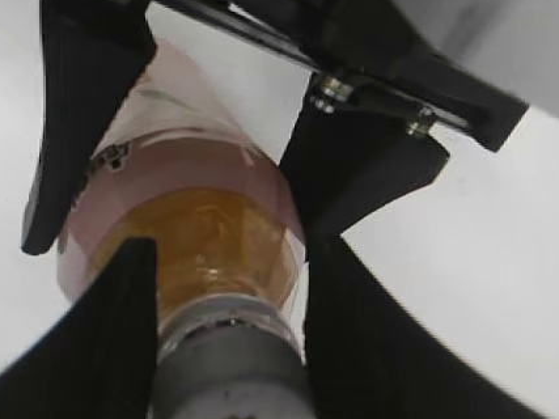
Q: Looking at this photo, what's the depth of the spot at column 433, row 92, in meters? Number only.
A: 0.156
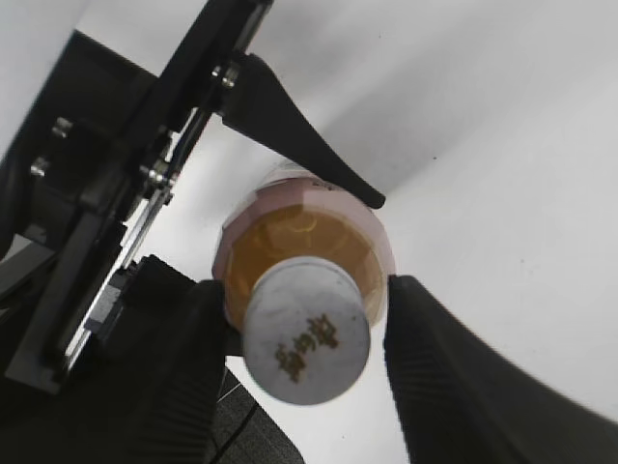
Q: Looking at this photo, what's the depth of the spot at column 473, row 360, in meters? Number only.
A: 0.081
